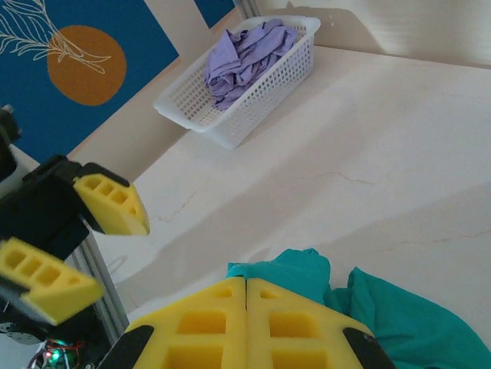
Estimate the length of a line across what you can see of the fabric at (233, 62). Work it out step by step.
True size ≈ 21.9 cm
Edges: (207, 87), (279, 20)
Size in the image = √((279 - 207)² + (87 - 20)²) = 98 px
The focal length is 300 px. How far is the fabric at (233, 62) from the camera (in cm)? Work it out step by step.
Distance = focal length × true size / size in the image = 300 × 21.9 / 98 = 67.0 cm
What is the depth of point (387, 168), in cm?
45.5
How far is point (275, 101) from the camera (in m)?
0.641
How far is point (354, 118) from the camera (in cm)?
54.7
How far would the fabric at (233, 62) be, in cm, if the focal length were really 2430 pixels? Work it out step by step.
Distance = focal length × true size / size in the image = 2430 × 21.9 / 98 = 543.0 cm
